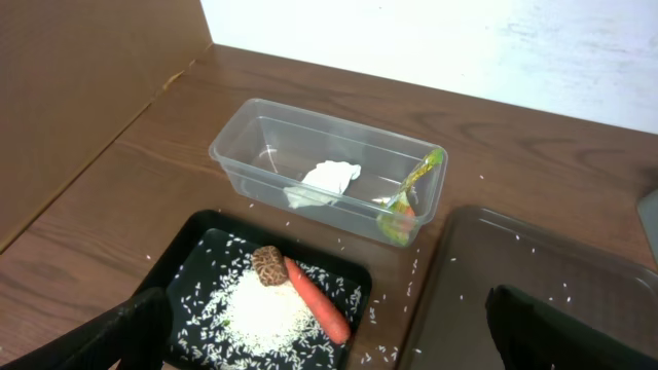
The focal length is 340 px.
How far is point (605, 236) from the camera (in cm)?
48.8
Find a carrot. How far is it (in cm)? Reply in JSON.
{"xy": [332, 322], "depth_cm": 39.4}
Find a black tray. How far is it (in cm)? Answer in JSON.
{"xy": [183, 268], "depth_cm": 45.9}
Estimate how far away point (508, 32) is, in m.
0.56
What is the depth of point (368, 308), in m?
0.43
